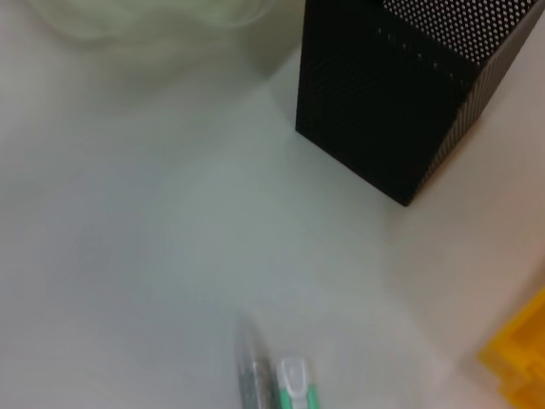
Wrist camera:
<question>How far away from the viewer does the knife at pixel (296, 399) sit? No need to be exact. Tell me briefly.</question>
<answer>Roughly 238mm.</answer>
<question>What's the depth to the surface at (213, 214)? No need to be exact. Tell me briefly.</question>
<answer>Close to 283mm.</answer>
<question>At what distance from the camera does the pen holder at pixel (391, 87) appear? No need to be exact. Answer in a sentence.</question>
<answer>That's 228mm.</answer>
<question>Need the closer of the surface at (446, 185) and the glue stick at pixel (253, 385) to the camera. Answer in a sentence.</question>
<answer>The glue stick at pixel (253, 385) is closer to the camera.</answer>
<question>depth check: the surface at (423, 195) beyond the surface at (405, 41)? Yes or no?</question>
<answer>Yes</answer>
<question>Which object has the greater depth, the surface at (72, 95) or the surface at (341, 369)? Answer in a sentence.</question>
<answer>The more distant is the surface at (72, 95).</answer>
<question>what depth is the surface at (515, 308) at
No need to be exact. Answer in a sentence.</question>
<answer>It's 265mm away.</answer>
<question>From the glue stick at pixel (253, 385), how far is the pen holder at pixel (391, 87)? No need to be exact. Tell me briefly.</question>
<answer>Best guess: 136mm.</answer>
